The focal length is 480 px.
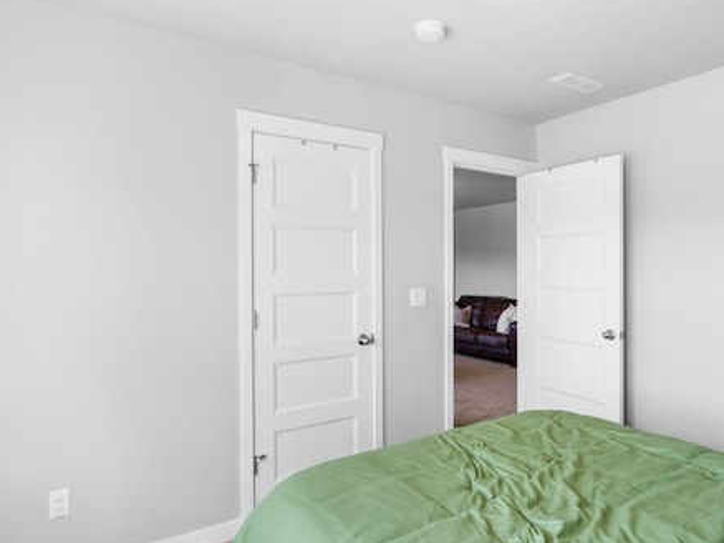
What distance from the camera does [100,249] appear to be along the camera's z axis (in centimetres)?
222

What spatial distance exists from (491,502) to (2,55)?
251cm

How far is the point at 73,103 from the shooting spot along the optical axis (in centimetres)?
217

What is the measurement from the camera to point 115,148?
225cm

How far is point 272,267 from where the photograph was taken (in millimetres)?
2621

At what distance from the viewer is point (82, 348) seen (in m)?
2.19

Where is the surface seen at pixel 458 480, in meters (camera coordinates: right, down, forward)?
(0.32, 0.68, 1.55)

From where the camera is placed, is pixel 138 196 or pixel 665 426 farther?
pixel 665 426

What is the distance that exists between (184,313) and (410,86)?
1863mm

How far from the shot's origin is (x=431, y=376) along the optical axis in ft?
10.3

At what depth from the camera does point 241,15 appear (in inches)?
85.9

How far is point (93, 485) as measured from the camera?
2.22m

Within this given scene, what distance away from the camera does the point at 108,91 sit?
2.24 metres

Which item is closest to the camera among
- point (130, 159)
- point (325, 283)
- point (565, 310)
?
point (130, 159)

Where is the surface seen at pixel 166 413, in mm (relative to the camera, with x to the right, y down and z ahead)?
(-921, 672, 2363)

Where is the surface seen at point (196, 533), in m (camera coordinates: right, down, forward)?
(-0.80, 1.28, 2.43)

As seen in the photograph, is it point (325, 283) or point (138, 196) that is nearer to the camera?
point (138, 196)

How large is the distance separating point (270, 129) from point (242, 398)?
142 centimetres

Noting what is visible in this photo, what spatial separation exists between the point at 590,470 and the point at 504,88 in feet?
7.45

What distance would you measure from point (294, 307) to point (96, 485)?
1191 mm

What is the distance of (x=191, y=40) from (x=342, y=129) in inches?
34.7

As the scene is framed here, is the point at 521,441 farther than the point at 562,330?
No

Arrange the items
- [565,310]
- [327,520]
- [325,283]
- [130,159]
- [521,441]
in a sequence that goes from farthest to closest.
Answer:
[565,310]
[325,283]
[130,159]
[521,441]
[327,520]
